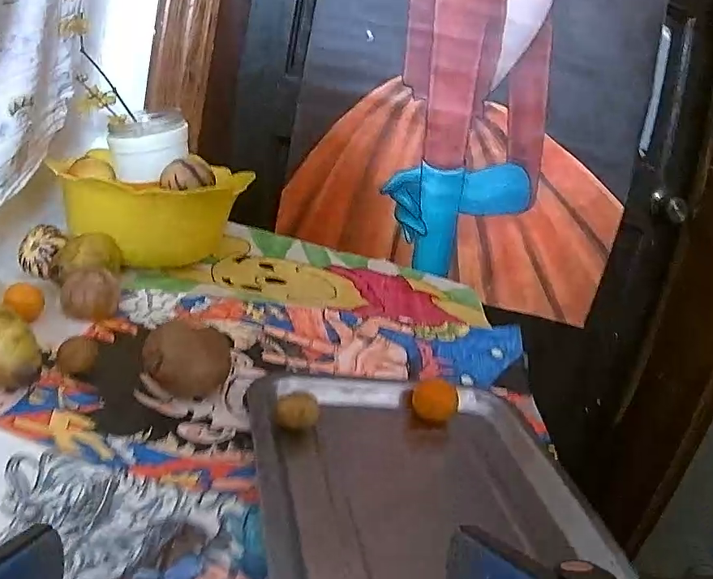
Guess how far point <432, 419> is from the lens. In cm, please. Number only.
41.5
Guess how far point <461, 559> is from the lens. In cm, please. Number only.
12.1
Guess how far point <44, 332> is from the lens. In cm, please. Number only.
41.5
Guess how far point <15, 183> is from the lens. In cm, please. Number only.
47.7
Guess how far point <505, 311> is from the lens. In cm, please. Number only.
104.5
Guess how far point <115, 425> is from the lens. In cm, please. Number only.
32.9
